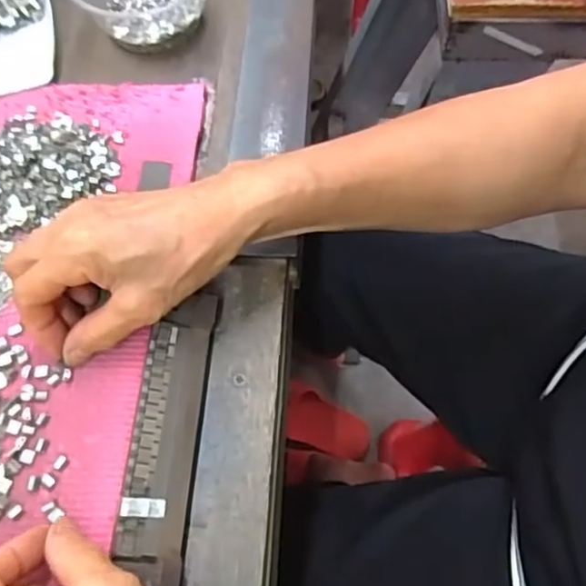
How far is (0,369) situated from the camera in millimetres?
343

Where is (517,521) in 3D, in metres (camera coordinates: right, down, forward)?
(0.158, 0.160, 0.467)

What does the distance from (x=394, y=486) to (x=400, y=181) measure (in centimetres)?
32.0

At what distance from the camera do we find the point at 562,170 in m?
0.34

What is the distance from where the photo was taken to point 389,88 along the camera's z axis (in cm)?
104.4

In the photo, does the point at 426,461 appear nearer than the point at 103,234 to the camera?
No

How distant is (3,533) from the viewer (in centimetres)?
31.4

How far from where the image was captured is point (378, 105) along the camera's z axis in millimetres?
1089

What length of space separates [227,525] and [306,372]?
709 millimetres

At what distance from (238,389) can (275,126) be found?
175 mm

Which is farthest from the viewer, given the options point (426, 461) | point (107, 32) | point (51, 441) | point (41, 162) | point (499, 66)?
point (426, 461)

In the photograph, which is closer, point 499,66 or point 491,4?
point 491,4

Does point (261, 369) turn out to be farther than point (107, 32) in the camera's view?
No

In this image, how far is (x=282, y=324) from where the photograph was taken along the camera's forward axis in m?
0.37

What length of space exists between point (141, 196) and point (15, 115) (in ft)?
0.53

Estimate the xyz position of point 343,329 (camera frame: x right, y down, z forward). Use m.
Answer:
(0.046, 0.032, 0.583)

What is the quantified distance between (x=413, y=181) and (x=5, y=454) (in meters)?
0.25

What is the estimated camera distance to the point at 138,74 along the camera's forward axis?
17.72 inches

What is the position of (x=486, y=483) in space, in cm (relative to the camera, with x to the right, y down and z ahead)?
(16.0, 15.6, 54.4)

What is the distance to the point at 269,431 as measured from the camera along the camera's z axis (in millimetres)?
342

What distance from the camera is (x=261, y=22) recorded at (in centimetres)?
45.4

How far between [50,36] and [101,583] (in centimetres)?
36.4

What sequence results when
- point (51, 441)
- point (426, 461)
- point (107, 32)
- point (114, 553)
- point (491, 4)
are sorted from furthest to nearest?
point (426, 461), point (491, 4), point (107, 32), point (51, 441), point (114, 553)
